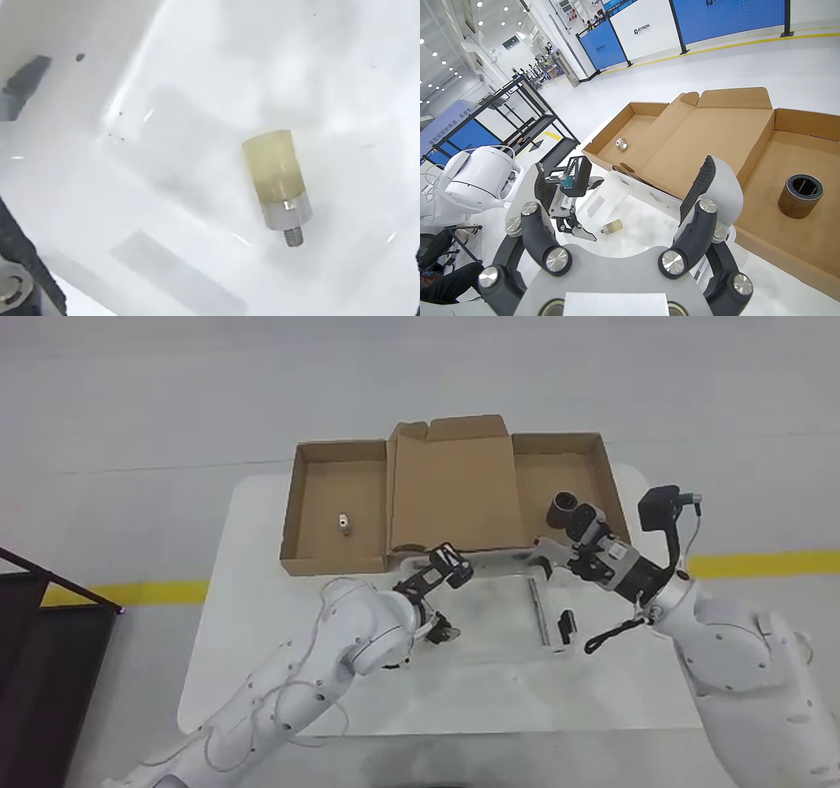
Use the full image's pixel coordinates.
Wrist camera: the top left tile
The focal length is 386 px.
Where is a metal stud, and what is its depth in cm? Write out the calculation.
Position in the image: (274, 184)
Edge pixels: (264, 133), (294, 246)
Span in pixels = sqrt((294 - 264)^2 + (246 - 133)^2) = 117 px
Real span ≈ 6.1 cm
Distance from the camera = focal length * real span / span in pixels = 386 * 6.1 / 117 = 20.1 cm
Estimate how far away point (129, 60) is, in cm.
19.9
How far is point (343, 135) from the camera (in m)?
0.198
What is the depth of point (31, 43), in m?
0.136
